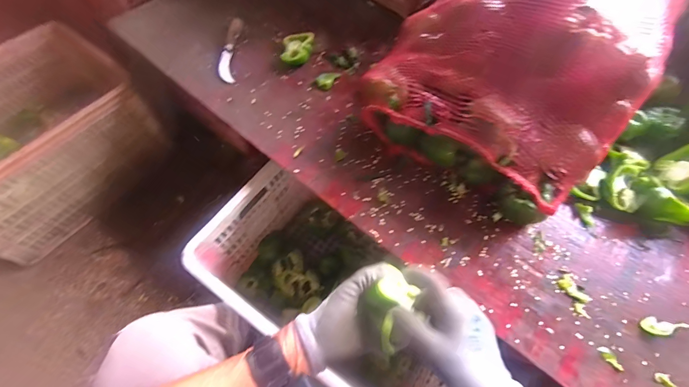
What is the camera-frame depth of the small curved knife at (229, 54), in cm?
71.2
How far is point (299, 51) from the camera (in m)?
0.686
